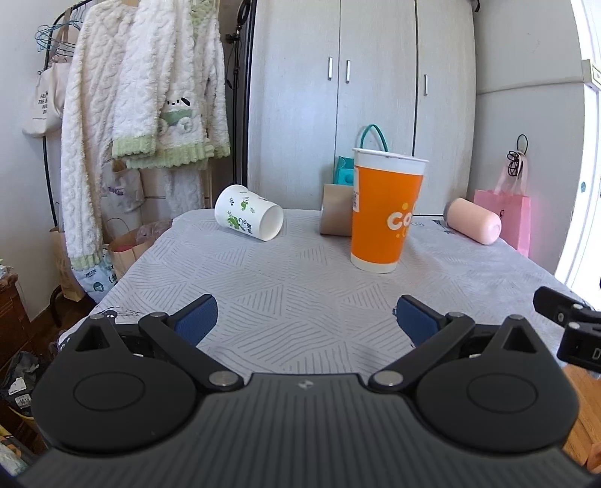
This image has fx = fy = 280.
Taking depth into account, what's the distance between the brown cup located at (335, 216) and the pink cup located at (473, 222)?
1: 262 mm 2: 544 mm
1
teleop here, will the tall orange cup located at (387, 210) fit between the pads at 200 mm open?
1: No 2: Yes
2
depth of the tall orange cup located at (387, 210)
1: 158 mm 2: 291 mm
2
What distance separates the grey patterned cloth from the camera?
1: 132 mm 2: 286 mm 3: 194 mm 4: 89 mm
2
